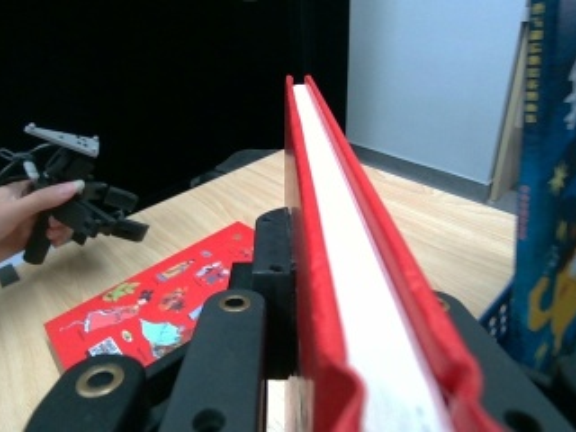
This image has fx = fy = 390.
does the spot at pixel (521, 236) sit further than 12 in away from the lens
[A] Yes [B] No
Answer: B
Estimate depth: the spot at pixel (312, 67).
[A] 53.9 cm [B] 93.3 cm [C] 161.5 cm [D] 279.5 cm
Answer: C
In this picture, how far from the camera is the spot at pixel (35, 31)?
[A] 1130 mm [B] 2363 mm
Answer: A
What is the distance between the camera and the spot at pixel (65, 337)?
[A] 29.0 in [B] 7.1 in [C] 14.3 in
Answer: C
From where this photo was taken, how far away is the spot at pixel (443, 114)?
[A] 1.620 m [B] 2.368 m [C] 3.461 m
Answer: A
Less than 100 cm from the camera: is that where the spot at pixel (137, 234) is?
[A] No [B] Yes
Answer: B
